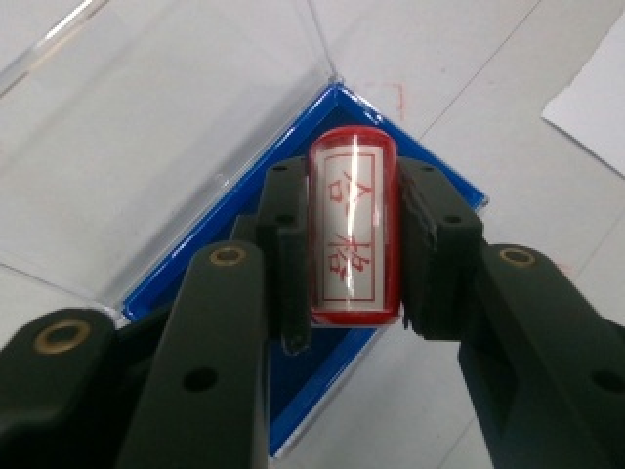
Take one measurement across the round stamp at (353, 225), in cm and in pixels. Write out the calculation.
Physical size ≈ 4.9 cm
Edges: (353, 126), (353, 327)
Size in the image = 327 - 126 = 201 px
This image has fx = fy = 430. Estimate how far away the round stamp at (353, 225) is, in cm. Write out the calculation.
Distance = focal length · physical size / size in the image = 430 · 4.9 / 201 = 10.5 cm
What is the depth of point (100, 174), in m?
0.194
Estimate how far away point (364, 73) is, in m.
0.205
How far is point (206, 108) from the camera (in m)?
0.201
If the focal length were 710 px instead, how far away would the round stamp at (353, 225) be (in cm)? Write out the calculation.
Distance = focal length · physical size / size in the image = 710 · 4.9 / 201 = 17.3 cm
